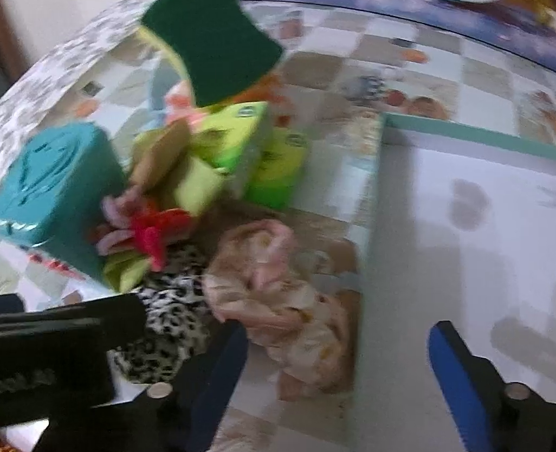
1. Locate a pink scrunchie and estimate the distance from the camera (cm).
(x=275, y=293), 17.0 cm
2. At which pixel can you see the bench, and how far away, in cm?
(x=438, y=82), 28.1 cm
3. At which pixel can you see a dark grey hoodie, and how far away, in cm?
No dark grey hoodie in view
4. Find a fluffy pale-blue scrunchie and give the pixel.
No fluffy pale-blue scrunchie in this image
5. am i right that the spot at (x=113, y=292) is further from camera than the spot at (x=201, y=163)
Yes
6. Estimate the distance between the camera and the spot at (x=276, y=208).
20.3 cm
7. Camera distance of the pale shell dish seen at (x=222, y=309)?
Not in frame
